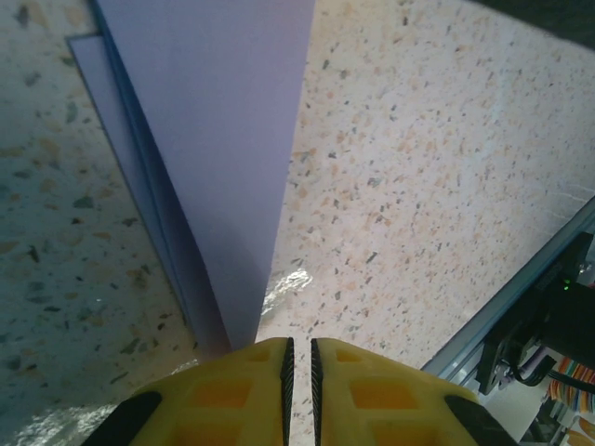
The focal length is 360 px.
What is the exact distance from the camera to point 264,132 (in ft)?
0.26

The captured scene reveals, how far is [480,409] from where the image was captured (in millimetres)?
58

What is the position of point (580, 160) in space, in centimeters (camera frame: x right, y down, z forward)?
(20.8, -4.6, 26.3)

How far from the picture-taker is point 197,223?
0.249 feet

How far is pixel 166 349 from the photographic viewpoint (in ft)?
0.27

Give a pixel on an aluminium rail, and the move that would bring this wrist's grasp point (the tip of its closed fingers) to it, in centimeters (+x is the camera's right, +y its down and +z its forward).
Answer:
[504, 305], offset (15.4, 2.8, 17.7)

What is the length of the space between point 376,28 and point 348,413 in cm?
8.6

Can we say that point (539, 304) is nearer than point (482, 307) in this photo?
No

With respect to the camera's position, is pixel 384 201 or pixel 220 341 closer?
pixel 220 341

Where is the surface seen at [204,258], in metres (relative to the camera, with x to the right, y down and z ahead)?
(-0.020, 0.008, 0.080)

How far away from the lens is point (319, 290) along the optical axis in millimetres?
113

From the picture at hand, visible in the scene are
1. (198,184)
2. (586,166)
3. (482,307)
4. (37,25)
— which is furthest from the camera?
(586,166)

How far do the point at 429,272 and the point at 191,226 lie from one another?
0.12 metres

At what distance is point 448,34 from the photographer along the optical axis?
0.11m

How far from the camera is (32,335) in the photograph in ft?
0.21

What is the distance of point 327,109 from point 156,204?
0.153 feet

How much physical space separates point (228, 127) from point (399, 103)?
5.7 cm

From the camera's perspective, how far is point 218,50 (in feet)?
0.22
